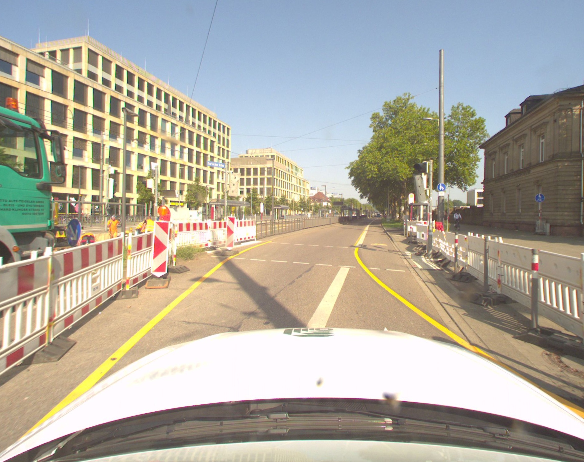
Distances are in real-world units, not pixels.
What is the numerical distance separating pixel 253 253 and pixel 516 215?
26716 millimetres

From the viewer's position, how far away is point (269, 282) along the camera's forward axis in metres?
7.09

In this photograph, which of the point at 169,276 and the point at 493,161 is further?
the point at 493,161

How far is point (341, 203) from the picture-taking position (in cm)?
5156

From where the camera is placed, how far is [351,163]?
45.1m

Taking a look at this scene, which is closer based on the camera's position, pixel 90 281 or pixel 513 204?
pixel 90 281

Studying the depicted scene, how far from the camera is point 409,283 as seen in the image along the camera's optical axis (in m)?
7.23

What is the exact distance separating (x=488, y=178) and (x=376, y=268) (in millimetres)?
33140

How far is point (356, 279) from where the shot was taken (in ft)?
24.7

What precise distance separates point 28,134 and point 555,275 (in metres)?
7.53

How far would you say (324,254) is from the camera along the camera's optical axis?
40.3ft

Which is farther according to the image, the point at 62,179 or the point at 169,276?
the point at 169,276

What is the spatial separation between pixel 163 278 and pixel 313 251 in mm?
7484

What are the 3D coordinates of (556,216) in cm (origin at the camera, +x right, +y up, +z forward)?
(1871, 101, 2061)

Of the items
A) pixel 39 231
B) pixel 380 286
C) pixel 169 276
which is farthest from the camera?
pixel 380 286

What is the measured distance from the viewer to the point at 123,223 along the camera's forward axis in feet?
32.8

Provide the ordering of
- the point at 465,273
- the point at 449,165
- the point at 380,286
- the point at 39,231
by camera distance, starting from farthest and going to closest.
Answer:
the point at 449,165 → the point at 465,273 → the point at 380,286 → the point at 39,231

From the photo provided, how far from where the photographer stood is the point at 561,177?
65.7ft

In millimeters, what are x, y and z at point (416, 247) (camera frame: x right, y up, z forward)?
(6551, -850, 15711)

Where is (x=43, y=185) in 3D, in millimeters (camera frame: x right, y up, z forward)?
(-3795, 690, 4781)

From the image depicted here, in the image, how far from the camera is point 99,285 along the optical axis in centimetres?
450

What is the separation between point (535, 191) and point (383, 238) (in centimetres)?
1320

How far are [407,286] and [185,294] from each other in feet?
15.7
